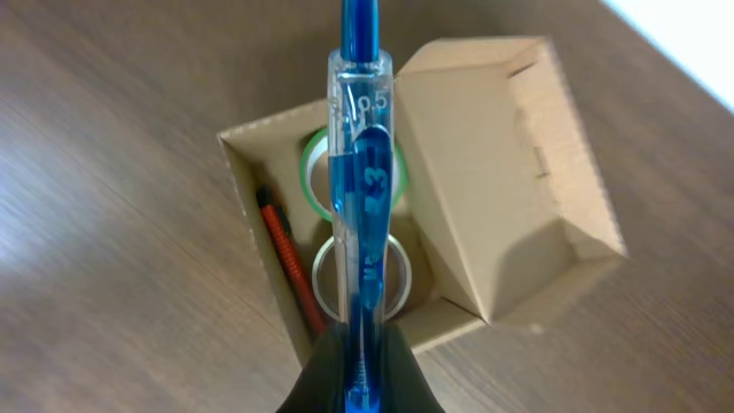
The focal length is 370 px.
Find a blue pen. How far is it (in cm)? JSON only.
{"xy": [360, 64], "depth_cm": 7.3}
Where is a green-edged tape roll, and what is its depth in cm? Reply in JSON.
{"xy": [317, 148], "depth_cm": 31.1}
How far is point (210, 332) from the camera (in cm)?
34.3
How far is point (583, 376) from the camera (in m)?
0.372
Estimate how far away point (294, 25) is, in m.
0.370
